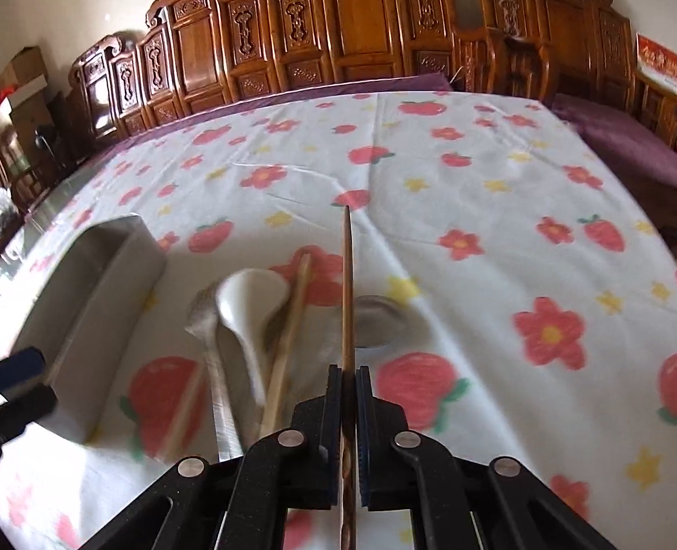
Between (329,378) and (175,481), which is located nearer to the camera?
(175,481)

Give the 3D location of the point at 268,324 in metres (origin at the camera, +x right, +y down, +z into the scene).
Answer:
(-0.043, 0.030, 0.192)

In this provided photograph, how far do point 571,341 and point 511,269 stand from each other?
0.07 m

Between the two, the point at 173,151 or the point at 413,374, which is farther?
the point at 173,151

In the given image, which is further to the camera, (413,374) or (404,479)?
(413,374)

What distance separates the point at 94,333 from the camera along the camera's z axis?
0.612ft

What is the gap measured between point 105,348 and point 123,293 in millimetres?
49

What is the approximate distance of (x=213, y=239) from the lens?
293 millimetres

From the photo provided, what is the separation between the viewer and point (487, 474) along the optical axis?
0.06 meters

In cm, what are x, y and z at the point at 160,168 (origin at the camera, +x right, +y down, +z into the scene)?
(-31.2, -19.1, 47.7)

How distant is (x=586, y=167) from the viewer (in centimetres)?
29.8

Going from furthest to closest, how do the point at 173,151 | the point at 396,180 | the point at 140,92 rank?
1. the point at 140,92
2. the point at 173,151
3. the point at 396,180

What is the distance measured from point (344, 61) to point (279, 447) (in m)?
1.27

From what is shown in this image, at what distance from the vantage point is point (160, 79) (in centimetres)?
112.1

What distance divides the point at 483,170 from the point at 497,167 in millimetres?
22

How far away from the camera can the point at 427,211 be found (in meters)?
0.27

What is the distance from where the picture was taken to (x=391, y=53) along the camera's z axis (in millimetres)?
961

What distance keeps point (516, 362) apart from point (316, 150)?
13.11 inches

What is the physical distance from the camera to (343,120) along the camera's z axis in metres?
0.45

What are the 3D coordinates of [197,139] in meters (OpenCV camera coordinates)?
(-0.271, -0.265, 0.536)

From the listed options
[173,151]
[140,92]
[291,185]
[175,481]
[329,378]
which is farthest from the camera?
[140,92]

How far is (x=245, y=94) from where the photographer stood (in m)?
1.14

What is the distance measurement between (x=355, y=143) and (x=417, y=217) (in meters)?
0.17
